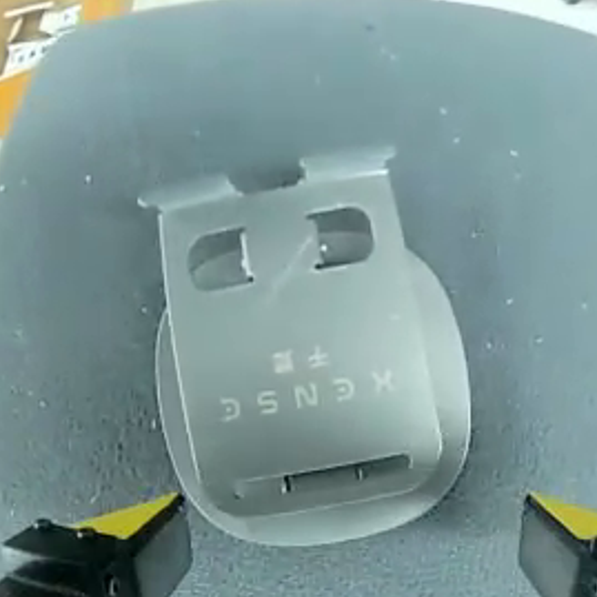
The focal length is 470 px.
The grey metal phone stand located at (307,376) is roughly 9cm across.
